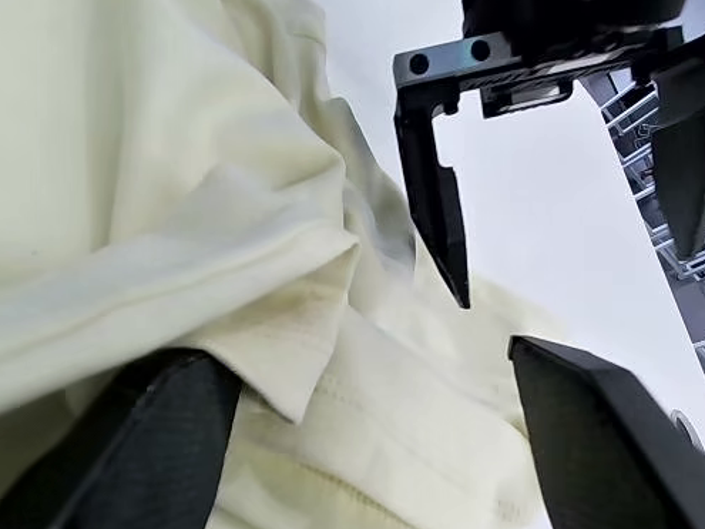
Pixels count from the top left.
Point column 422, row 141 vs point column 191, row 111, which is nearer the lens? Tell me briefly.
That would be point column 191, row 111.
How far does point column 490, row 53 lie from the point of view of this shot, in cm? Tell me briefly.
14.3 centimetres.
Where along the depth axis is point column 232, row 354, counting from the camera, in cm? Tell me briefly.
Around 7.9 centimetres.
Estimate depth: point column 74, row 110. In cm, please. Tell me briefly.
It's roughly 12.7 centimetres from the lens.
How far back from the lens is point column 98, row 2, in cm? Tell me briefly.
15.3 centimetres, roughly.
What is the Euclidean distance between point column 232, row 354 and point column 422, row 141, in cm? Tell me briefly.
I get 11.3 centimetres.
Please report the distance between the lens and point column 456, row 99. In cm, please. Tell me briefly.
15.3 centimetres or so.
